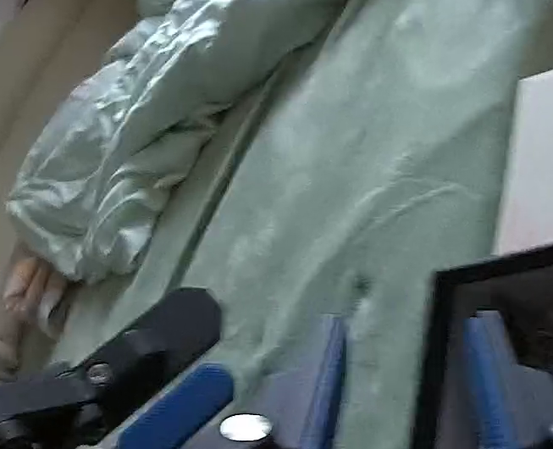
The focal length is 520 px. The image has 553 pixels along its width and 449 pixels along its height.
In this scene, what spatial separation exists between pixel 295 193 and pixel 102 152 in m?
0.847

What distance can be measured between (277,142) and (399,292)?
0.283 meters

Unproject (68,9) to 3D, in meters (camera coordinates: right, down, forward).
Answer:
(-0.996, -0.931, 2.108)

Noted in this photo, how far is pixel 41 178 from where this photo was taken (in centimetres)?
127.4

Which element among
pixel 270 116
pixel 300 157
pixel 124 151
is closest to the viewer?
pixel 300 157

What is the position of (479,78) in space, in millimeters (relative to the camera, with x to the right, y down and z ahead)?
(134, -99, 323)

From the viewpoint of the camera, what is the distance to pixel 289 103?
566 mm

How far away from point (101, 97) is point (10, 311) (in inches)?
23.25

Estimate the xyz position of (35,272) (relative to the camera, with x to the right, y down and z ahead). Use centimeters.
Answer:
(-63.1, 12.6, 125.2)

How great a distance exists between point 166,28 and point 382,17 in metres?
0.775

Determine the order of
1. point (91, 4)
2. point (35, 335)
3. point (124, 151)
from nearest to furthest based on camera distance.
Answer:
point (124, 151), point (35, 335), point (91, 4)

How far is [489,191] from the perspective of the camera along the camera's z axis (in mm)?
275

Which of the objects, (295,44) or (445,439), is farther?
(295,44)

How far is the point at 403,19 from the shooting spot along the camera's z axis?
0.443m

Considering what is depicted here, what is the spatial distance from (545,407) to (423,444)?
102 millimetres

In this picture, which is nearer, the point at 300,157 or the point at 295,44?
the point at 300,157

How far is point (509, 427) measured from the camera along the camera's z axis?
2.91 inches

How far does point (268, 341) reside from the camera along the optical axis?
0.378m

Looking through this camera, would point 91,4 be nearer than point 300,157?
No

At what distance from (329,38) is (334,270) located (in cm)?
31.2

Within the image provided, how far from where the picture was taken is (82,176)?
120.6cm

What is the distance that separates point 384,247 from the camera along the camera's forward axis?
318 mm

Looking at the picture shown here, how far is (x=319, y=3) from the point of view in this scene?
0.587 meters
